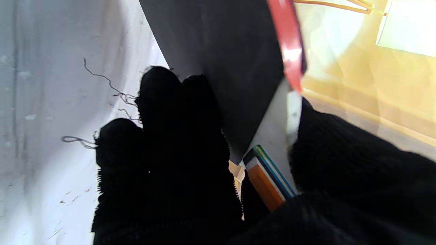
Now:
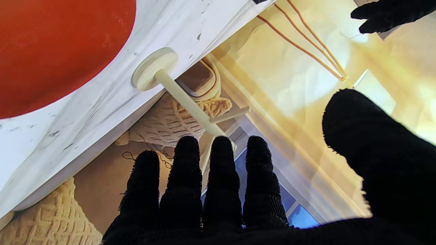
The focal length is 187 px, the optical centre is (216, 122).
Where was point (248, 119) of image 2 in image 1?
hidden
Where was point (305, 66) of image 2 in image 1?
[318, 17]
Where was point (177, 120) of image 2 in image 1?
hidden
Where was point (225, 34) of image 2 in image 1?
hidden
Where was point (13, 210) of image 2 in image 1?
out of view
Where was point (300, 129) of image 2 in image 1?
[341, 85]
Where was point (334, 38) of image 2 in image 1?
out of view
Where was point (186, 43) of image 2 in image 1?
hidden
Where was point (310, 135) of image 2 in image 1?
[355, 88]
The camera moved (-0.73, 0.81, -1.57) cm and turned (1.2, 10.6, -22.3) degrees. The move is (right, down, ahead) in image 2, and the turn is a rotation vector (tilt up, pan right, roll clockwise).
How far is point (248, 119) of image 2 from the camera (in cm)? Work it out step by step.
In image 1: hidden, so can't triangulate
Depth ≈ 55.6 cm
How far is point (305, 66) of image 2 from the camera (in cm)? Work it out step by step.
In image 1: (318, 17)
Lens distortion: small
With the camera's turn undone = (318, 17) rotated by (-1.2, -10.6, 22.3) degrees = (304, 67)
Shift in x = 304 − 305 = -1 px, too small to triangulate
Depth ≈ 63.8 cm
